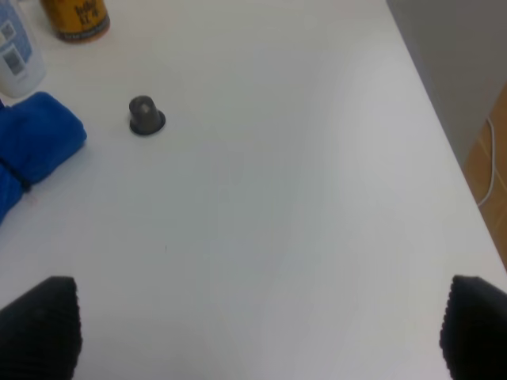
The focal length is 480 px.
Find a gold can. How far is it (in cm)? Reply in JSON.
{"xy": [78, 20], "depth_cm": 52.1}
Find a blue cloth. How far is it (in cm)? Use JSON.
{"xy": [41, 134], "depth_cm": 41.5}
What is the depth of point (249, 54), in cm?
52.3
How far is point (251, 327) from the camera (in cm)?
34.6
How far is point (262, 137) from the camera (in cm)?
45.3
